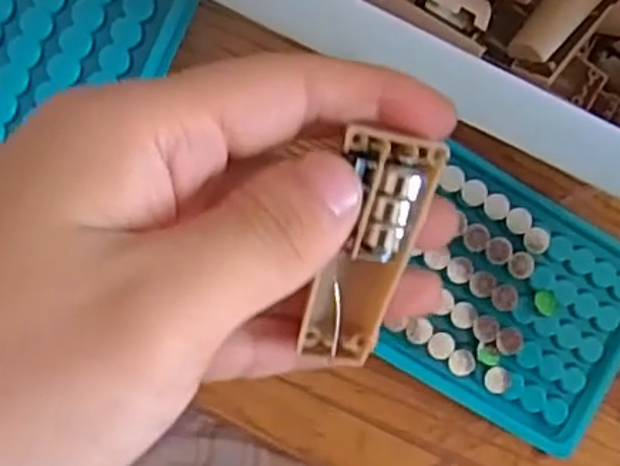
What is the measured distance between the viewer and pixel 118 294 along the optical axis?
11.7cm

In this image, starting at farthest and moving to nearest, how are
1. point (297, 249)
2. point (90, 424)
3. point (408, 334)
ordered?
point (408, 334) → point (297, 249) → point (90, 424)

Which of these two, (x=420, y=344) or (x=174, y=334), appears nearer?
(x=174, y=334)

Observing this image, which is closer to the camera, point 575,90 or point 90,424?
point 90,424

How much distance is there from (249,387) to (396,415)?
6.5 centimetres

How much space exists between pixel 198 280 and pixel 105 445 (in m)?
0.027

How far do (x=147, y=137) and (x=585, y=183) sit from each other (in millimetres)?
144

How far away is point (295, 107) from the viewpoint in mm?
147

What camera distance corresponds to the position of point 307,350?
166 mm

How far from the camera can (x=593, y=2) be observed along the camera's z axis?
0.867 feet

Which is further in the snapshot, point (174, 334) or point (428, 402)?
point (428, 402)

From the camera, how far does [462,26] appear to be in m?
0.263

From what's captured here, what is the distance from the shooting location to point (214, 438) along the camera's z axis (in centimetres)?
39.1

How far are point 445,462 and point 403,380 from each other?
42mm

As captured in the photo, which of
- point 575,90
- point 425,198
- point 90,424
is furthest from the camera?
point 575,90

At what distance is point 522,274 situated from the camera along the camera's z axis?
13.38 inches

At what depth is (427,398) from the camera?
0.354 metres

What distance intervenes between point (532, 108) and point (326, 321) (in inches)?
4.19

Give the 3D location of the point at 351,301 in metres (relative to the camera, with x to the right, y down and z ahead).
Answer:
(0.009, 0.014, 0.168)

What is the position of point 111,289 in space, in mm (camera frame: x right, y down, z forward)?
(-28, 8, 117)

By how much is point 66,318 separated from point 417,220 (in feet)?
0.244

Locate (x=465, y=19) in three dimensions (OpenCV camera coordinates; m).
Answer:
(0.052, -0.071, 0.262)

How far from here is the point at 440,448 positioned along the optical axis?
354 mm
